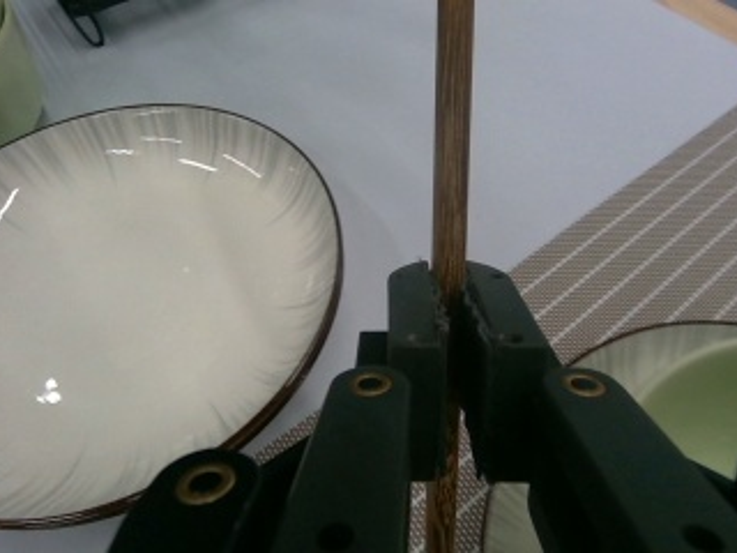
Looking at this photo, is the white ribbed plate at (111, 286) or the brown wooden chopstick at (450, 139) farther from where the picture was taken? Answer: Probably the white ribbed plate.
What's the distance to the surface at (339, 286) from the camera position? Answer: 18.5 cm, roughly.
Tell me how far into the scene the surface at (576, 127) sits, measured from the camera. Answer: Around 28.2 cm.
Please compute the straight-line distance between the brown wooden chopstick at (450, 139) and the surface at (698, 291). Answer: I'd say 19.4 cm.
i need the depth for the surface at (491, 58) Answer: Approximately 32.0 cm.
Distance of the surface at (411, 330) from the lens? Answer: Its depth is about 7.9 cm.
